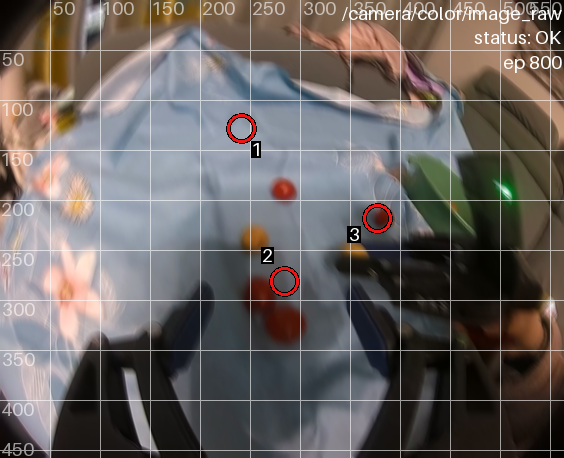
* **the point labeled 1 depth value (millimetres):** 290
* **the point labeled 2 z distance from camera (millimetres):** 195
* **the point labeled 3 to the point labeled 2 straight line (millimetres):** 163
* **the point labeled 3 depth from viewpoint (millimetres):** 274
